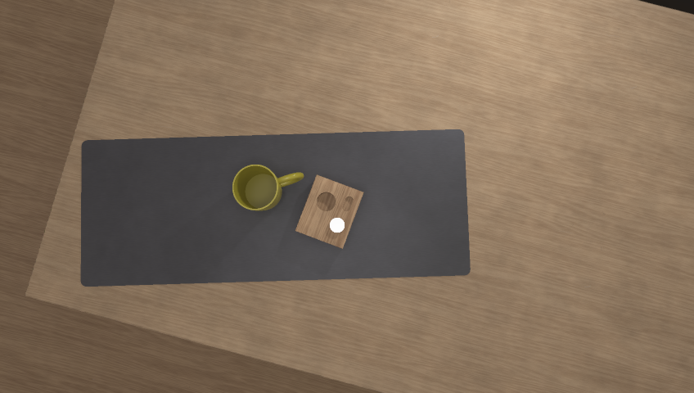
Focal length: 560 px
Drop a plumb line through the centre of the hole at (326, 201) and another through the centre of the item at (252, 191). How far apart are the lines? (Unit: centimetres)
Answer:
10.9
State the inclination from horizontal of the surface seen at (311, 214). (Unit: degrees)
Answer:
0
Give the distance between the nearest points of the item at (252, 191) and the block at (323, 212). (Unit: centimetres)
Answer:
1.9
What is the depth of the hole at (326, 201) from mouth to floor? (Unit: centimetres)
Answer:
1.4
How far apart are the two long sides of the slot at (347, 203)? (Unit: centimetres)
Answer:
1.3
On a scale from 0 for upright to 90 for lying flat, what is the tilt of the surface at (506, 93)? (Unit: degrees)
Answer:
90
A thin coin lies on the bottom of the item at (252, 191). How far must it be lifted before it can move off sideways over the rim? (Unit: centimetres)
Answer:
7.8
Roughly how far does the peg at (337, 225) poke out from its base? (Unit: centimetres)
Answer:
0.8
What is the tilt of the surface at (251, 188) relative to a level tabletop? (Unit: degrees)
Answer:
0
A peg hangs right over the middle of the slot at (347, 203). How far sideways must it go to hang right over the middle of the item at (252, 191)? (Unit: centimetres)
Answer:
14.4
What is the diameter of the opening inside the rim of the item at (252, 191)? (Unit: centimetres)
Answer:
6.6
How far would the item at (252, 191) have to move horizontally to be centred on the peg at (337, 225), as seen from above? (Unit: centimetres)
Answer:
13.8
